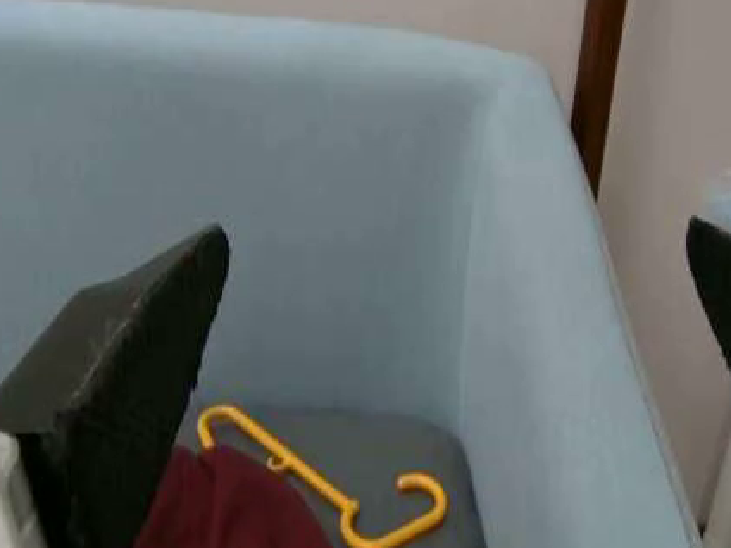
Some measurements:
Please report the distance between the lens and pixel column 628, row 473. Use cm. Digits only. 34.0
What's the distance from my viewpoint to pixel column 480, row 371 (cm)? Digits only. 61.6
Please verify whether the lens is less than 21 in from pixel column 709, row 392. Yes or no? No.
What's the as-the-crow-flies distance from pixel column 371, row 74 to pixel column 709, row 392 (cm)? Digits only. 73.8
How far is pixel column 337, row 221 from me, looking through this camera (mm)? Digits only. 724
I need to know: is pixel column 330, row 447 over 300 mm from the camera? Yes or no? Yes.
